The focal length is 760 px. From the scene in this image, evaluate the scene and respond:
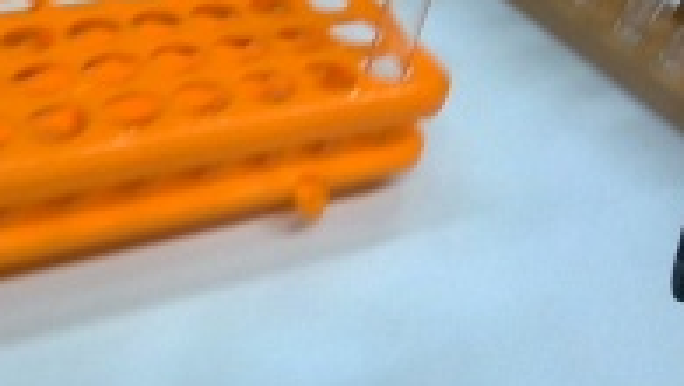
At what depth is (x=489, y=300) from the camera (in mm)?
262

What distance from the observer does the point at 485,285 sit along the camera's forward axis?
267 millimetres

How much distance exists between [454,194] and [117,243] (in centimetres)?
12.7

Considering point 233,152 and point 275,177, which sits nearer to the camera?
point 233,152

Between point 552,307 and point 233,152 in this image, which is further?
point 552,307

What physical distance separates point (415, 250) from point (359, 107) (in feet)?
0.185

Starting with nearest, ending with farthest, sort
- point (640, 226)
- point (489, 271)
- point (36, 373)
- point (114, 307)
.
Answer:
point (36, 373) → point (114, 307) → point (489, 271) → point (640, 226)

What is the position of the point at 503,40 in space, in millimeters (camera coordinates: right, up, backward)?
(78, 76, -385)

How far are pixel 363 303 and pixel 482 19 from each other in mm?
202

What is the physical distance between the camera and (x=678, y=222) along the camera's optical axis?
0.310 m

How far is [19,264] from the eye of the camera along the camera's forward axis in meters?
0.233

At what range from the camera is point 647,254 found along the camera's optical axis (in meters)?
0.293

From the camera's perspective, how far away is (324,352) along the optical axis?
0.770ft

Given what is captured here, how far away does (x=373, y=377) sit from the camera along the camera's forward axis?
0.232m

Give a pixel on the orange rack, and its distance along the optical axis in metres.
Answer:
(15,68), 0.224 metres

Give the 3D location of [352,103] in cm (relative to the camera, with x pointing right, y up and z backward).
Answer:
(0.3, 2.9, -24.7)

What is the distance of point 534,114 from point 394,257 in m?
0.115

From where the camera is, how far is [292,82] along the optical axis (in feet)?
0.809
